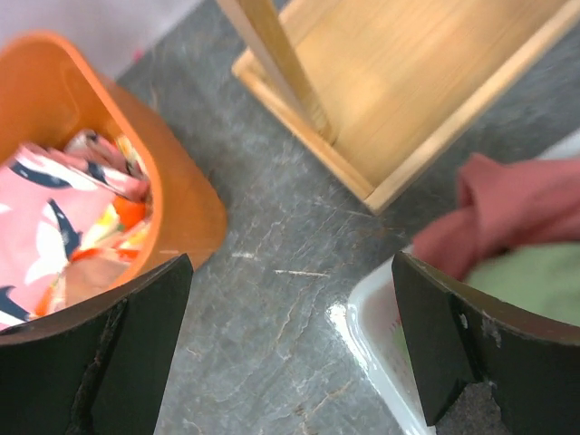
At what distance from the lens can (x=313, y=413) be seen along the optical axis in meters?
0.398

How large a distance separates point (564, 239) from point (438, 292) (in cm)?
17.3

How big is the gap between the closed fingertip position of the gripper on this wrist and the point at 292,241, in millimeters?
275

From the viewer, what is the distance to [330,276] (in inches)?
16.06

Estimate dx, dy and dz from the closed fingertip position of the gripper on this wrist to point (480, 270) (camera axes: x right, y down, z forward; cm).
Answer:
(11.7, 1.4, 7.0)

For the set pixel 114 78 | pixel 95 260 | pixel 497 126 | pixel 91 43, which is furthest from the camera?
pixel 114 78

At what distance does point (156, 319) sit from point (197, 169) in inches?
12.71

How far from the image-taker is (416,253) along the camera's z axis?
26.5 cm

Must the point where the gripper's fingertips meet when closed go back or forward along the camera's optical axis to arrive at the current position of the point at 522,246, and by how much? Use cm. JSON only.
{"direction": "forward", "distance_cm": 7.0}

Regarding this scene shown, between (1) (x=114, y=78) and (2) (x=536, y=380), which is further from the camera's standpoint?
(1) (x=114, y=78)

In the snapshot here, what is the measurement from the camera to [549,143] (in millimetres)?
361

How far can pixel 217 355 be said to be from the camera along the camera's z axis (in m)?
0.435

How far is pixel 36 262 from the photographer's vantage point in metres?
0.402

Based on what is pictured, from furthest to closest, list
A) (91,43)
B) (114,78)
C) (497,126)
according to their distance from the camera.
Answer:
(114,78)
(91,43)
(497,126)

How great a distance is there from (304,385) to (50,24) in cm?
52.9

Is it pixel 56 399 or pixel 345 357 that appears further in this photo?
pixel 345 357

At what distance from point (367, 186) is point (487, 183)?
137mm

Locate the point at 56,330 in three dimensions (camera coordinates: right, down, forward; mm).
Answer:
(-50, 23, 74)

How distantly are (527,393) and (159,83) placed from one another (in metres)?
0.541

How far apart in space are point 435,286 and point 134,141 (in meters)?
0.268

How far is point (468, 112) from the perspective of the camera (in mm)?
332

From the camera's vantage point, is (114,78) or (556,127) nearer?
(556,127)

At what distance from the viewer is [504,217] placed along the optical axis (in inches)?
8.98

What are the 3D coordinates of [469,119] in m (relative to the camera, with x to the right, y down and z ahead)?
(0.167, -0.095, 0.337)

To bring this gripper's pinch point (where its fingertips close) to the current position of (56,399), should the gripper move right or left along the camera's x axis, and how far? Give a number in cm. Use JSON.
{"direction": "left", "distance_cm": 4.4}

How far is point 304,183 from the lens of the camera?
427mm

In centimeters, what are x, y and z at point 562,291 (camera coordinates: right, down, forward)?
(15.3, 4.2, 20.1)
